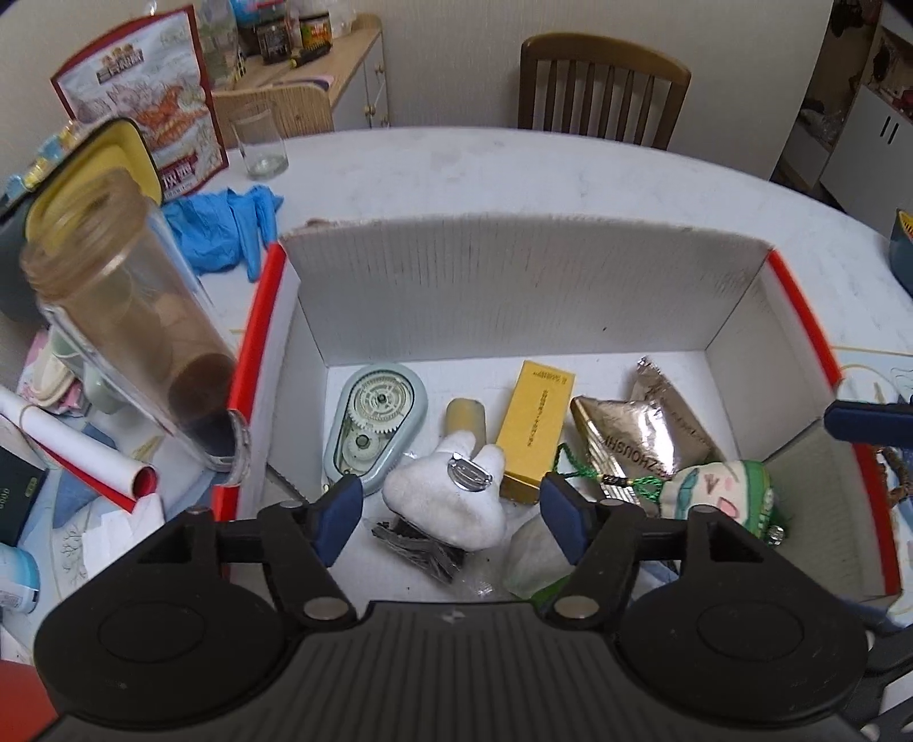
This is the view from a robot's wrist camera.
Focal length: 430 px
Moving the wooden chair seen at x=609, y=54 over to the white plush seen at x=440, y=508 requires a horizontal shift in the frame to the left.
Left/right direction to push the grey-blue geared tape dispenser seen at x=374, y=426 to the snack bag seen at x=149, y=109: left.
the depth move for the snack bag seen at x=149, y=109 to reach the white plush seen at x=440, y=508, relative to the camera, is closer
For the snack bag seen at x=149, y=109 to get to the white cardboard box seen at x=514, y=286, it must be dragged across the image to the right.
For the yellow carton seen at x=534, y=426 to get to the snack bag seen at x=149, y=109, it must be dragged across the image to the left.
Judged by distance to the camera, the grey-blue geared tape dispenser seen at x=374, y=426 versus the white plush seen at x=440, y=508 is farther.
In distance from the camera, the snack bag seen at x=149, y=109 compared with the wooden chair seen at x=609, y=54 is closer.
